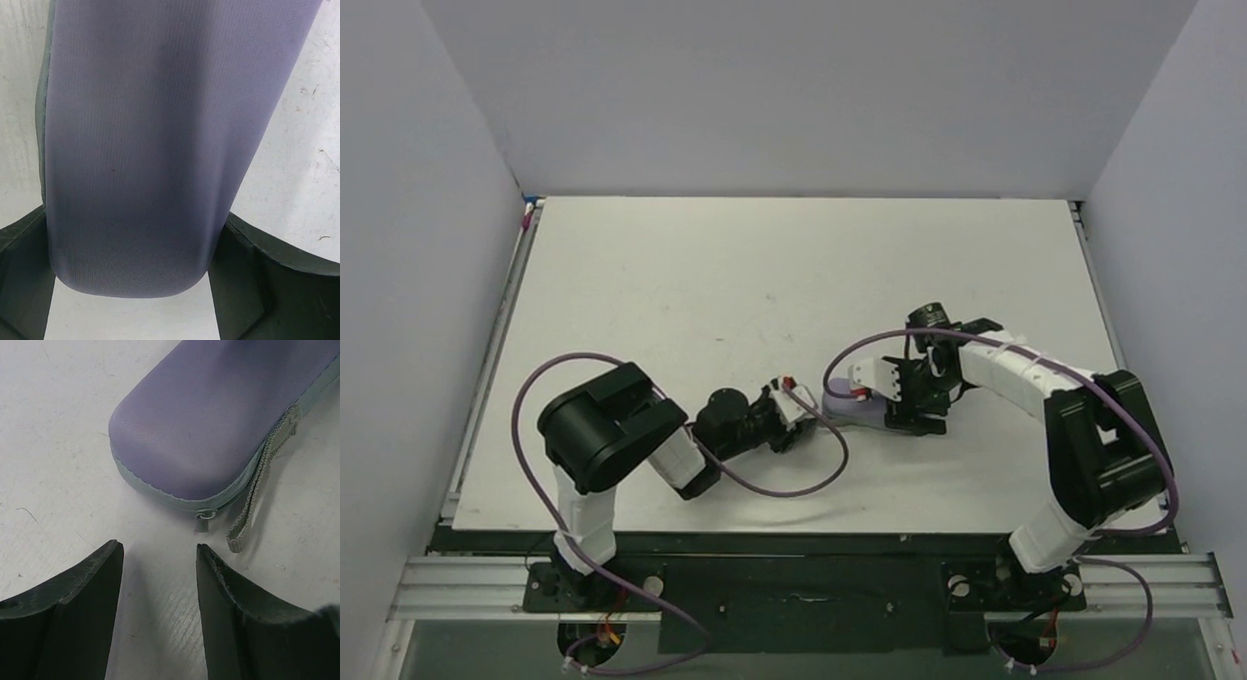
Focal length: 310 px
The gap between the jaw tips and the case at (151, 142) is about 6.4 cm.
